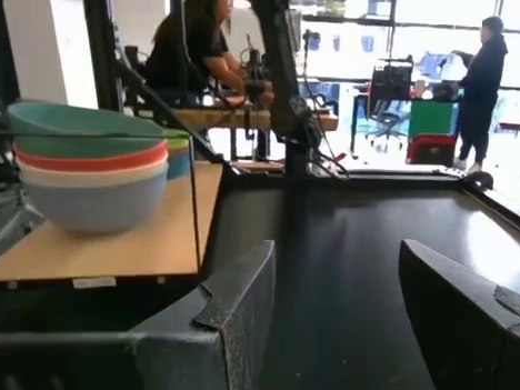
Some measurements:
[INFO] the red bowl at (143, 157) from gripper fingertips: 14 inches
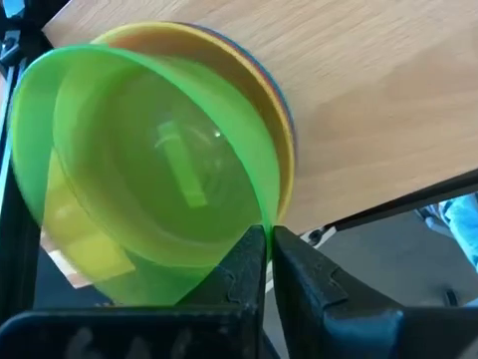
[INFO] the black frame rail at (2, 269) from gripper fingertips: 5 inches
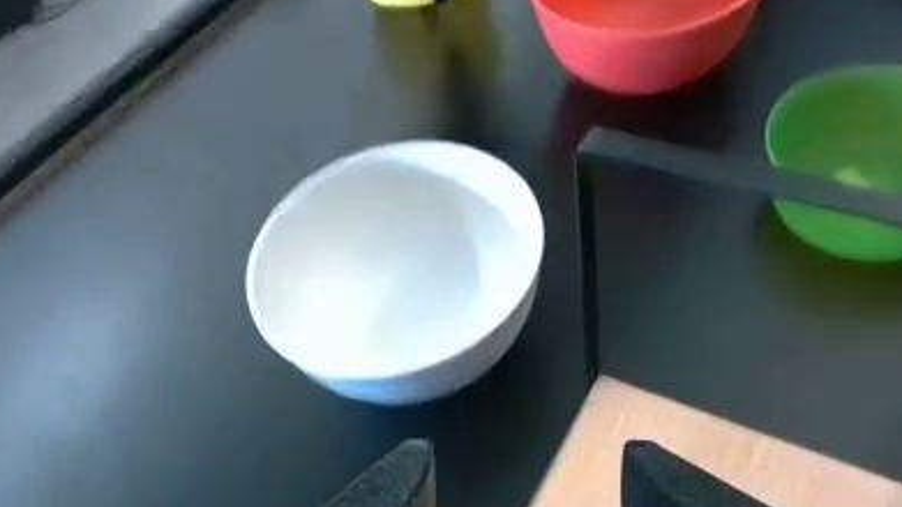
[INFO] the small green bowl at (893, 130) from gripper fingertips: 17 inches
